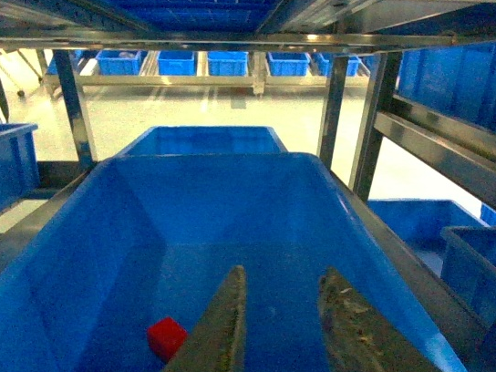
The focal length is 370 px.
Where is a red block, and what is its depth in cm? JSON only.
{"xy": [167, 337], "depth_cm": 40.2}
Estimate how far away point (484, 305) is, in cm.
65.7
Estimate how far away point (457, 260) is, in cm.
72.6
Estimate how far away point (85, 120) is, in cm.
93.1
